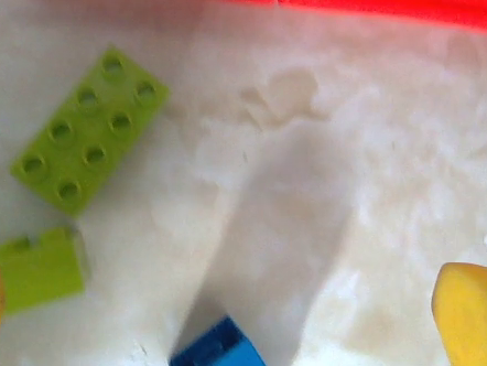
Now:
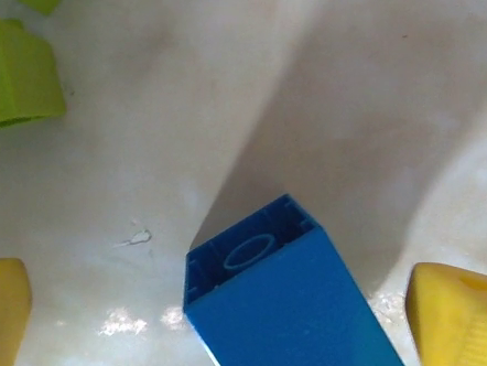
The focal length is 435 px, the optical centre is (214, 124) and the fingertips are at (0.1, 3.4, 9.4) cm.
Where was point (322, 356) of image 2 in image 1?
out of view
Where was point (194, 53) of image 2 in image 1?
[168, 233]
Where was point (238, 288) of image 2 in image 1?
out of view
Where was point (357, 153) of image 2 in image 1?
[267, 286]
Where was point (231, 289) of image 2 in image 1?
out of view
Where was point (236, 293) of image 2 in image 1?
out of view
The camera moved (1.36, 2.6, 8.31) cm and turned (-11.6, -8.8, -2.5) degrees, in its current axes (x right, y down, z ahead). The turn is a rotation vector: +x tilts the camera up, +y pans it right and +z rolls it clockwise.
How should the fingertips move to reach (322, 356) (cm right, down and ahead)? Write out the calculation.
Match in image 1: out of view, so can't triangulate
Estimated depth ≈ 8.5 cm
Right of the camera = (x - centre x) * depth / focal length = (322 - 214) * 8.5 / 435 = 2.1 cm
Down from the camera = (y - centre y) * depth / focal length = (356 - 124) * 8.5 / 435 = 4.5 cm
From the fingertips = (right, down, depth) - fingertips = (2.1, 4.5, 8.5) - (0.1, 3.4, 9.4) = (2.0, 1.1, -0.9) cm
Between the fingers? maybe
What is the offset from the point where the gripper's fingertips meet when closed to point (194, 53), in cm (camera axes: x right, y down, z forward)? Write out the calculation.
Match in image 1: (168, 233)
Lens distortion: small
With the camera's turn undone = (168, 233) rotated by (11.6, 8.8, 2.5) degrees = (233, 142)
Parallax in y = 142 - 53 = 89 px
Pixels from centre = 142 - 124 = 18 px
Depth = (focal length * move down - pixels from centre * move ahead) / parallax = (435 * 2.6 - 18 * 8.31) / 89 = (1131 - 149.58) / 89 = 981.42 / 89 = 11.0 cm
Right of the camera = (x - centre x) * depth / focal length = (194 - 214) * 11.0 / 435 = -0.5 cm
Down from the camera = (y - centre y) * depth / focal length = (53 - 124) * 11.0 / 435 = -1.8 cm
From the fingertips = (right, down, depth) - fingertips = (-0.5, -1.8, 11.0) - (0.1, 3.4, 9.4) = (-0.6, -5.2, 1.6) cm
Between the fingers? no
